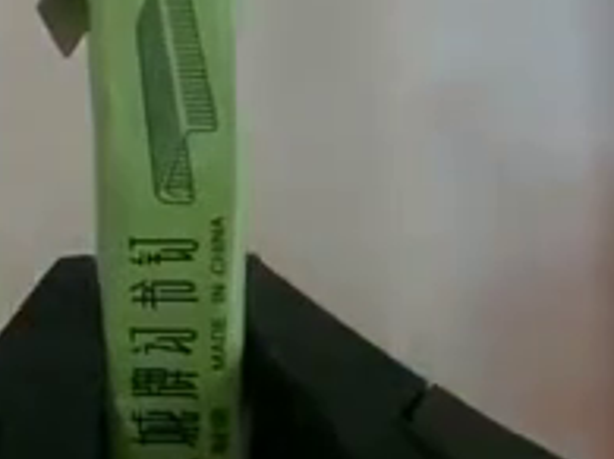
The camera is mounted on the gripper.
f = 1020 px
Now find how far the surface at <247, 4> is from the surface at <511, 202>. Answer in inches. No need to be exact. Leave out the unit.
3

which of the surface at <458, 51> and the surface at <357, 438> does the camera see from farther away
surface at <458, 51>

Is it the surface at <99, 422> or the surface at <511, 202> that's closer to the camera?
surface at <99, 422>

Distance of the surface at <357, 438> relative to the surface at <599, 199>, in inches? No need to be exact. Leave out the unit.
7

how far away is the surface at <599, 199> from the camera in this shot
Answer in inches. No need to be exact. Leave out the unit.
9

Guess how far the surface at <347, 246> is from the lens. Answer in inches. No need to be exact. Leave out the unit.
8

